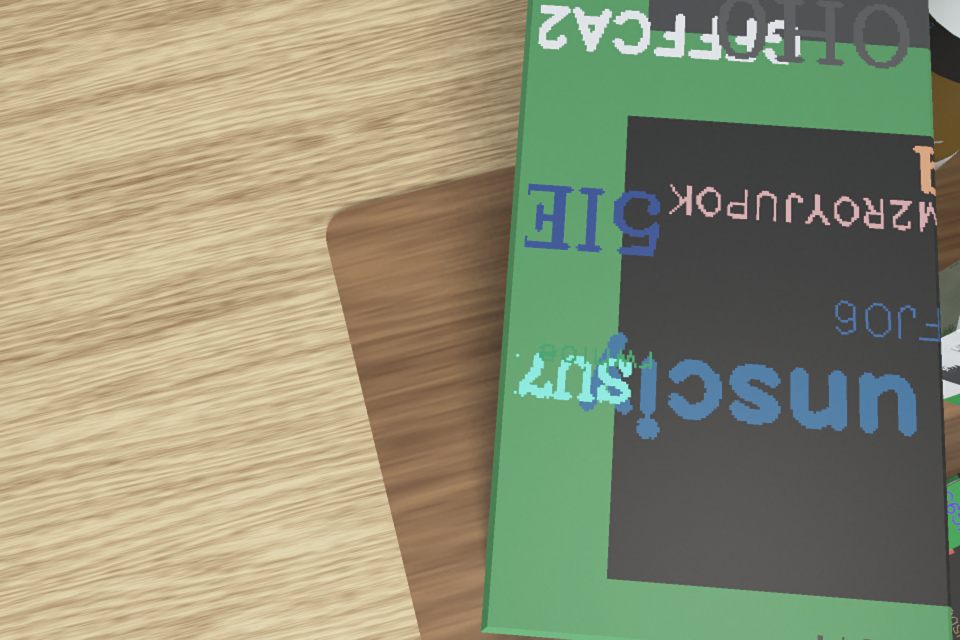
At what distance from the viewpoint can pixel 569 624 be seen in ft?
0.397

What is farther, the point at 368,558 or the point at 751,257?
the point at 368,558

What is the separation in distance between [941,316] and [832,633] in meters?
0.208

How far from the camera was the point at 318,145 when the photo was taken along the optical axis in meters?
0.380

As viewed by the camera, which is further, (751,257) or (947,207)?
(947,207)

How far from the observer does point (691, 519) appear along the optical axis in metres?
0.124

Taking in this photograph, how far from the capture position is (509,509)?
124 mm

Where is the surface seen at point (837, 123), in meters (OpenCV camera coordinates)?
(0.051, -0.028, 0.137)

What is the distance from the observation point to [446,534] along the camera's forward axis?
0.341 meters

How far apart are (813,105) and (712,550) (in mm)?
65

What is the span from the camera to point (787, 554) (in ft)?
0.403

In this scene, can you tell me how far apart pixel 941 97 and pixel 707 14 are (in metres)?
0.178

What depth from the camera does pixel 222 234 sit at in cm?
37.1

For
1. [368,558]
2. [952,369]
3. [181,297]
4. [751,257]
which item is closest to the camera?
[751,257]

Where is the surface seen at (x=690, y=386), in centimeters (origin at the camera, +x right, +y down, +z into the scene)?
(2.8, 0.9, 12.8)

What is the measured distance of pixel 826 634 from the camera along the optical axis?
12.0cm

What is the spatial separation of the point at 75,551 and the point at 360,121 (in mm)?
194

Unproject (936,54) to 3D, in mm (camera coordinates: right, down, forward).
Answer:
(129, -75, 270)

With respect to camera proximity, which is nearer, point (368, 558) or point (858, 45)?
point (858, 45)

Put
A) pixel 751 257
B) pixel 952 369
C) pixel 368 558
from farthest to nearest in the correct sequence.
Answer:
pixel 368 558 > pixel 952 369 > pixel 751 257

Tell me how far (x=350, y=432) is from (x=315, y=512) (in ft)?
0.103

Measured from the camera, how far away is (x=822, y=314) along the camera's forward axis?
0.130 meters
